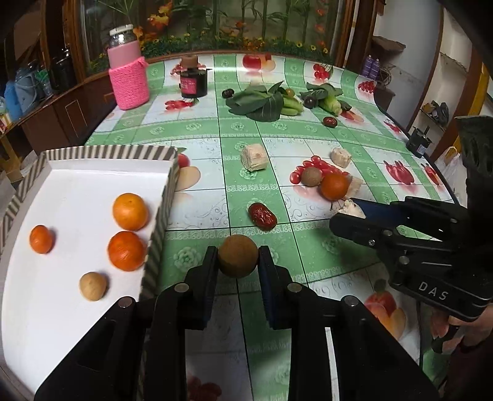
Question: In this image, is the round brown fruit near column 237, row 255 narrower than 0.4 inches?
(a) No (b) Yes
Answer: a

Question: What's the distance to the small tan fruit near column 93, row 285 from the camera position?
(a) 5.9 inches (b) 4.0 inches
Answer: b

Question: Work out which of the round brown fruit near column 237, row 255 and the striped white tray is closer to the camera.
(a) the round brown fruit (b) the striped white tray
Answer: a

Question: what is distance between the round brown fruit near column 237, row 255 and the striped white tray near column 92, row 172
(a) 32.9 inches (b) 16.5 inches (c) 8.3 inches
Answer: c

